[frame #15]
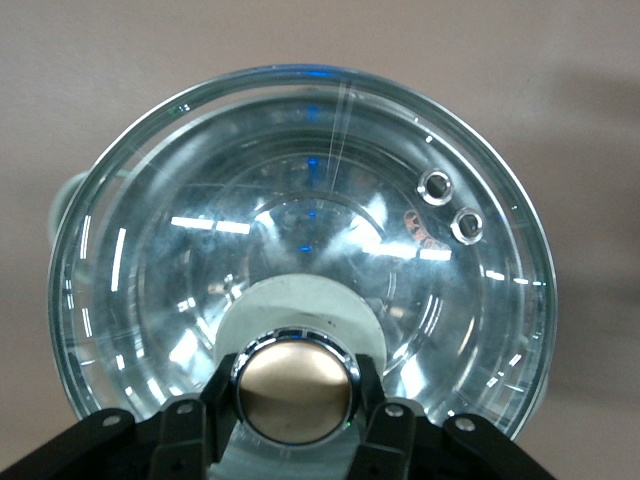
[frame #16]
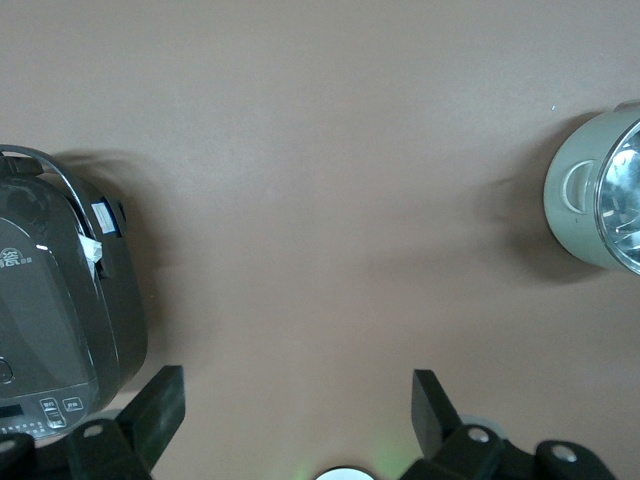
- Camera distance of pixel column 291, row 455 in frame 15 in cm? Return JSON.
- {"estimate_cm": 21.5}
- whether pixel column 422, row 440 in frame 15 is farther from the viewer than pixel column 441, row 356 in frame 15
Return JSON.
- {"estimate": false}
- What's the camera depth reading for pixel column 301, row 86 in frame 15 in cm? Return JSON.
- {"estimate_cm": 18.6}
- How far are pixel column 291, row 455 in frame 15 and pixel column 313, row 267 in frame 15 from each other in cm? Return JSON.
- {"estimate_cm": 10.6}
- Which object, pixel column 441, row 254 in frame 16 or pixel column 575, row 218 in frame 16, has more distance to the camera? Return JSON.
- {"estimate": "pixel column 441, row 254 in frame 16"}
